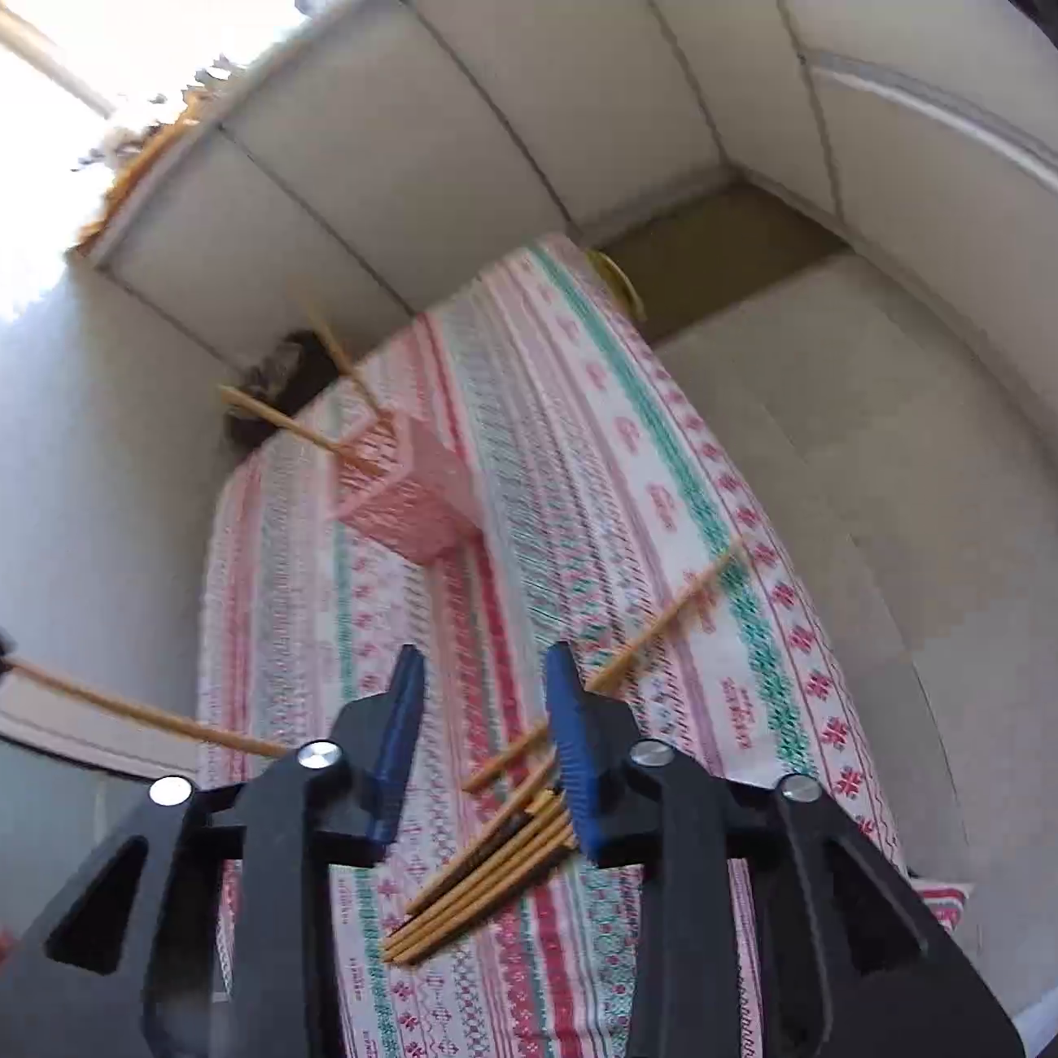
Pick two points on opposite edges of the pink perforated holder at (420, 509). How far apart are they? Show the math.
True size: about 9.0 cm
Edge pixels: (379, 542), (437, 438)
Size in the image = sqrt((437 - 379)^2 + (542 - 438)^2) = 119 px
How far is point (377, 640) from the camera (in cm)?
40.9
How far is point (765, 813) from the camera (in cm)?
6.4
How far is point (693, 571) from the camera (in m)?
0.286
